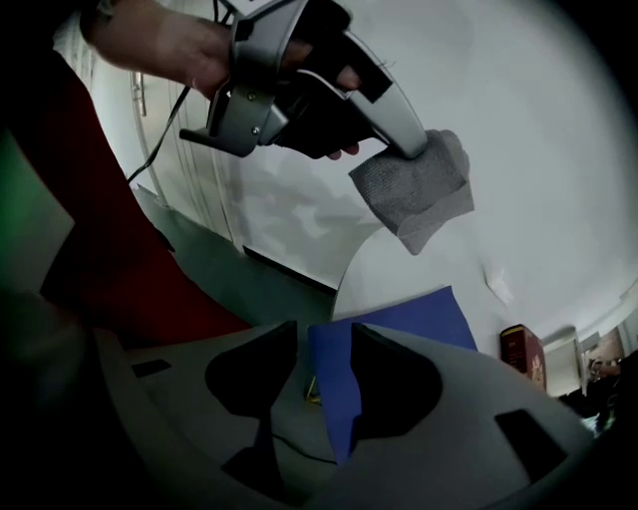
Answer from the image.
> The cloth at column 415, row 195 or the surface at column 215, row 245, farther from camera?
Farther: the surface at column 215, row 245
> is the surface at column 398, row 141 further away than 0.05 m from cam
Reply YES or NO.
YES.
